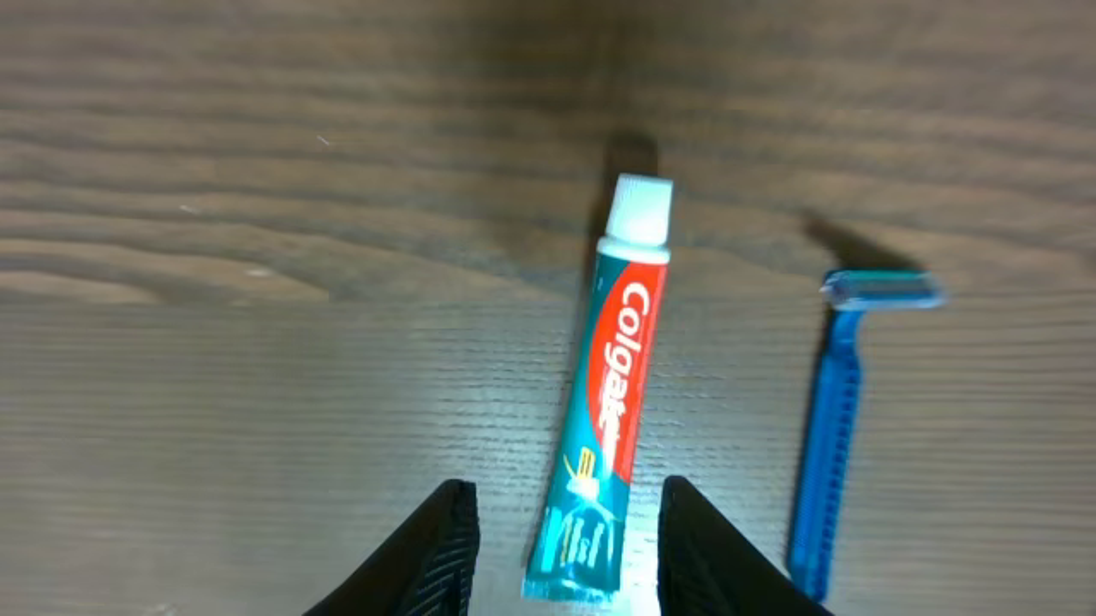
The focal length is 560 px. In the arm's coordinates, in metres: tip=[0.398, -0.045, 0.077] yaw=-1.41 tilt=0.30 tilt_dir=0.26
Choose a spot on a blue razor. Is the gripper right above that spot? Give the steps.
Blue razor: pixel (862, 291)
Going straight down, the gripper lands at: (558, 367)
Gap right in the picture ≈ 0.092 m
Gap up in the picture ≈ 0.028 m
Picture right, in the arm's axes = (cos(yaw), sin(yaw)) = (cos(-1.41), sin(-1.41)) = (0.160, -0.987)
Picture up, in the arm's axes = (-sin(yaw), cos(yaw)) = (0.987, 0.160)
Move = gap right × picture right + gap up × picture up = 0.092 × (0.160, -0.987) + 0.028 × (0.987, 0.160) = (0.042, -0.086) m
Target = tip + move = (0.398, -0.045) + (0.042, -0.086) = (0.440, -0.131) m
Length of the move = √(0.042² + (-0.086)²) = 0.096 m
Lined up (within 0.02 m)? 0.096 ≥ 0.02, so no
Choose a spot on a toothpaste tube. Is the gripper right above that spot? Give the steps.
Toothpaste tube: pixel (572, 574)
Going straight down, the gripper lands at: (558, 367)
Gap right in the picture ≈ 0.006 m
Gap up in the picture ≈ -0.064 m
Picture right, in the arm's axes = (cos(yaw), sin(yaw)) = (cos(-1.41), sin(-1.41)) = (0.160, -0.987)
Picture up, in the arm's axes = (-sin(yaw), cos(yaw)) = (0.987, 0.160)
Move = gap right × picture right + gap up × picture up = 0.006 × (0.160, -0.987) + (-0.064) × (0.987, 0.160) = (-0.062, -0.016) m
Target = tip + move = (0.398, -0.045) + (-0.062, -0.016) = (0.336, -0.061) m
Length of the move = √((-0.062)² + (-0.016)²) = 0.064 m
Lined up (within 0.02 m)? 0.064 ≥ 0.02, so no
